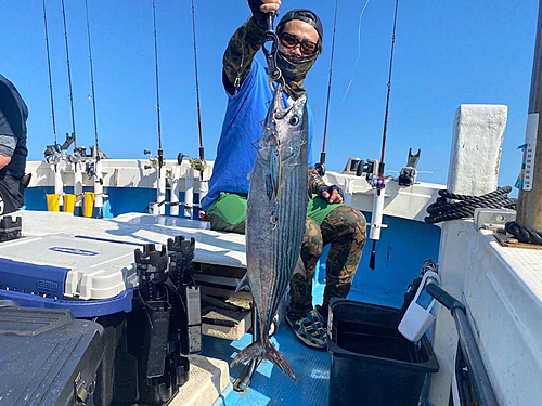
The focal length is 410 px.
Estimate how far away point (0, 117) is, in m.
1.67
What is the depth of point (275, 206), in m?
1.05
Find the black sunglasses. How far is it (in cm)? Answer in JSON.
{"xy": [295, 41], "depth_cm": 144.8}
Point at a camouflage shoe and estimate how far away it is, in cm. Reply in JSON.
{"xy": [309, 328], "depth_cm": 154.6}
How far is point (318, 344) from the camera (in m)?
1.48
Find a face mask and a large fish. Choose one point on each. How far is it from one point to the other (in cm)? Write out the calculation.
Face mask: at (295, 66), depth ≈ 151.2 cm
Large fish: at (275, 218), depth ≈ 105.8 cm
Difference across the image ≈ 55.2 cm
Depth difference = 151.2 - 105.8 = 45.4 cm
Total distance = sqrt(difference across the image^2 + depth difference^2) = sqrt(55.2^2 + 45.4^2) = 71.5 cm
